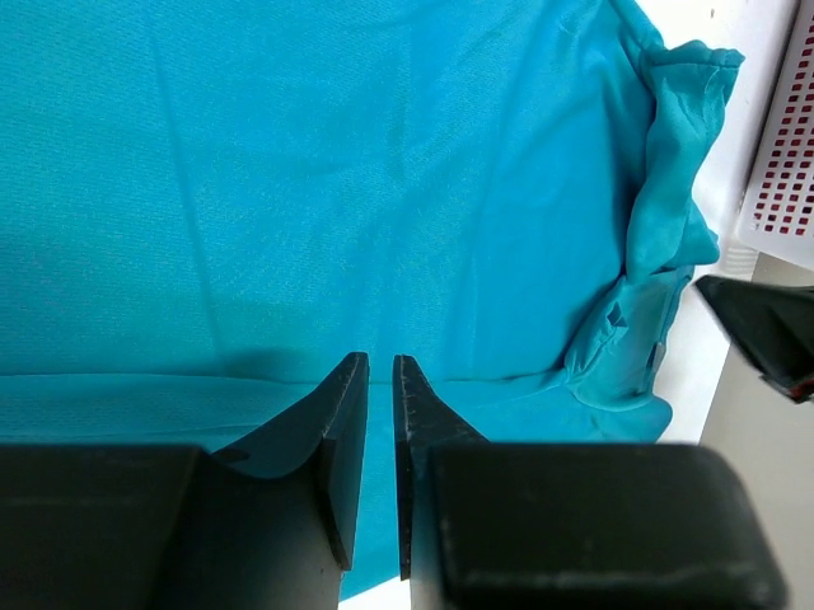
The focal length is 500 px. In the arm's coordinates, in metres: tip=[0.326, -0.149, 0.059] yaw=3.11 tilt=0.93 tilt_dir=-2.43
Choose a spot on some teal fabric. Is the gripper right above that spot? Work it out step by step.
Teal fabric: pixel (252, 191)
Going straight down, the gripper lands at: (294, 327)
Error right in the picture ≈ -0.013 m
Error up in the picture ≈ 0.050 m
Picture right, in the arm's axes = (cos(yaw), sin(yaw)) = (cos(3.11), sin(3.11)) = (-1.000, 0.032)
Picture up, in the arm's axes = (-sin(yaw), cos(yaw)) = (-0.032, -1.000)
Move = error right · picture right + error up · picture up = -0.013 · (-1.000, 0.032) + 0.050 · (-0.032, -1.000) = (0.011, -0.050) m
Goal = tip + move = (0.326, -0.149) + (0.011, -0.050) = (0.337, -0.199) m
Length of the move = √(0.011² + (-0.050)²) = 0.051 m
Lined up (within 0.02 m)? 0.051 ≥ 0.02, so no
